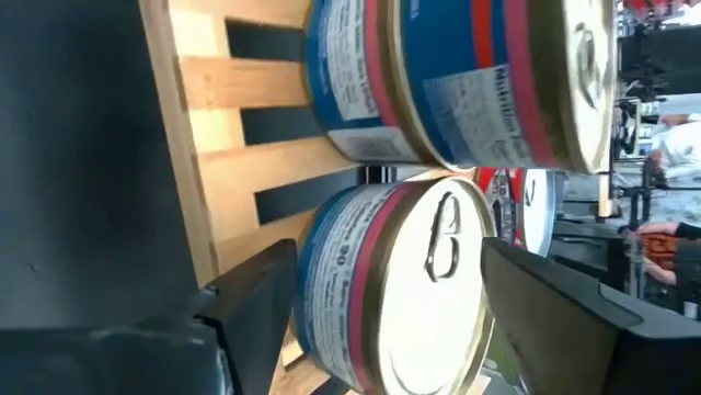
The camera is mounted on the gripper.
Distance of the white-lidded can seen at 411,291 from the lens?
The white-lidded can seen at 411,291 sits 11.2 centimetres from the camera.
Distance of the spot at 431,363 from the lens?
The spot at 431,363 sits 12.4 centimetres from the camera.
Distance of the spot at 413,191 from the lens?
The spot at 413,191 sits 11.7 centimetres from the camera.
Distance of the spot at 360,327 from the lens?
The spot at 360,327 sits 10.4 centimetres from the camera.
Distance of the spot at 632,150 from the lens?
The spot at 632,150 sits 249.0 centimetres from the camera.
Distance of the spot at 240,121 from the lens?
The spot at 240,121 sits 11.1 centimetres from the camera.
